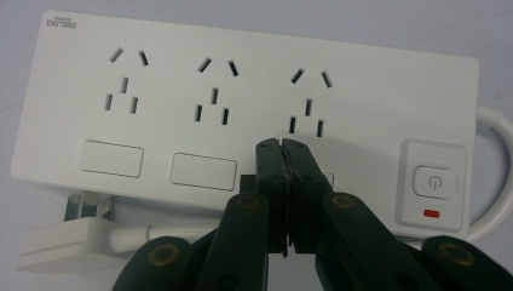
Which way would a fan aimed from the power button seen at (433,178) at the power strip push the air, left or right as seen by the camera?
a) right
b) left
b) left
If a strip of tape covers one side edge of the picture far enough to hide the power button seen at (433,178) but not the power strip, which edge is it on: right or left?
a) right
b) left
a) right
